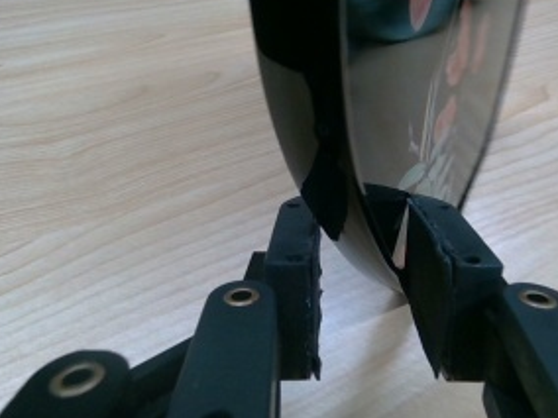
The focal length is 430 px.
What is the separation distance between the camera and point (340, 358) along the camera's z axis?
14.2cm

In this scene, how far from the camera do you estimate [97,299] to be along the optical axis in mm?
159

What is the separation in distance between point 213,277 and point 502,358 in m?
0.115

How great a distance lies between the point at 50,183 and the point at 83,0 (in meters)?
0.198

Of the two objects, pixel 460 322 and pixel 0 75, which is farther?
pixel 0 75

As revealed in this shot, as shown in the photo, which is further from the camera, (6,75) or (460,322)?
(6,75)

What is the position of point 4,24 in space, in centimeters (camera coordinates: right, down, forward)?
(-18.2, -12.4, 30.1)

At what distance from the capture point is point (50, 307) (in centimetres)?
15.8

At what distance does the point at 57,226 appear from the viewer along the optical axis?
0.597ft

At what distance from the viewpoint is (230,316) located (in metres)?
0.066

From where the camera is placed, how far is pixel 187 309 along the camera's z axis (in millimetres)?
156

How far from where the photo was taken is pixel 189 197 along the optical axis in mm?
192

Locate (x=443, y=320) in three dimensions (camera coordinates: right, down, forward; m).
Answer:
(0.030, 0.020, 0.075)

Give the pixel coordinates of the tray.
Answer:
[417,79]

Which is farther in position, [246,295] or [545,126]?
[545,126]

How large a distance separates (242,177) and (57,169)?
0.278 feet

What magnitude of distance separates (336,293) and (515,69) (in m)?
0.209

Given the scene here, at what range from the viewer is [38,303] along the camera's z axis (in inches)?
6.27
